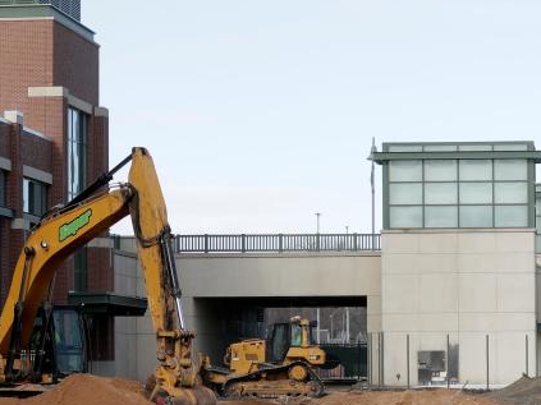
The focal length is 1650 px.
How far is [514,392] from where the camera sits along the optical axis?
52382 mm

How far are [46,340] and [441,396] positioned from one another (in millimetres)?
11644

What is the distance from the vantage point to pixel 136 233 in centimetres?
2954

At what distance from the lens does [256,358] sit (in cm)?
5491

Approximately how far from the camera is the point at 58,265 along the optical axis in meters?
32.1

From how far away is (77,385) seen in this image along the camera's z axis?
31670 millimetres

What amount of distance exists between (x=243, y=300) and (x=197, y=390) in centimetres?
4520

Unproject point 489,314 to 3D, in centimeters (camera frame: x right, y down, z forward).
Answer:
(896, 461, 6719)

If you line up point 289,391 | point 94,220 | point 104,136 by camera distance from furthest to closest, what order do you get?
point 104,136 > point 289,391 > point 94,220

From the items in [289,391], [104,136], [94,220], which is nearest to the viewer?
[94,220]

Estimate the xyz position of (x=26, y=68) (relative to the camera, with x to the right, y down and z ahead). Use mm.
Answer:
(-8534, -4697, 58549)

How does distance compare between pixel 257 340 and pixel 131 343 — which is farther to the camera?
pixel 131 343

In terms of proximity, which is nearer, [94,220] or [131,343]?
[94,220]

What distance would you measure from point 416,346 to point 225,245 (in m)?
9.54

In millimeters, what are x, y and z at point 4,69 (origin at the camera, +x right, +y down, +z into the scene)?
(-9269, -4639, 58436)

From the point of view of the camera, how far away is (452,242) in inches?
2663

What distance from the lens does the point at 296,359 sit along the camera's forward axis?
5380 cm

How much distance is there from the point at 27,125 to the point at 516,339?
22.0m

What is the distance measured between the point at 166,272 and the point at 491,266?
40459 millimetres

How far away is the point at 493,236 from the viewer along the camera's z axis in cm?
6743

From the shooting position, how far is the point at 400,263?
6789cm

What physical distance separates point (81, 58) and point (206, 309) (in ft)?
52.6
